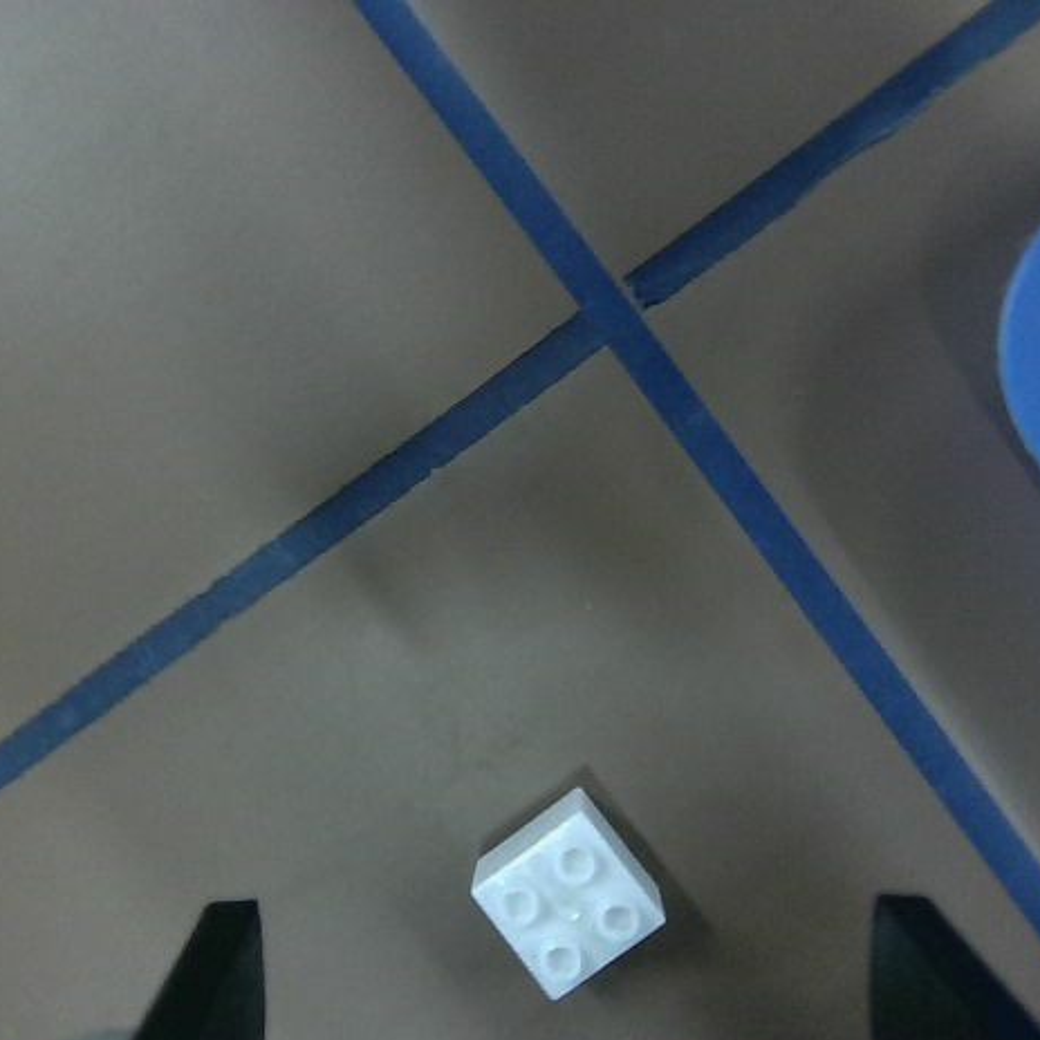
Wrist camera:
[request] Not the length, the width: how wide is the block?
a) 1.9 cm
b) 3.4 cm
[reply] b
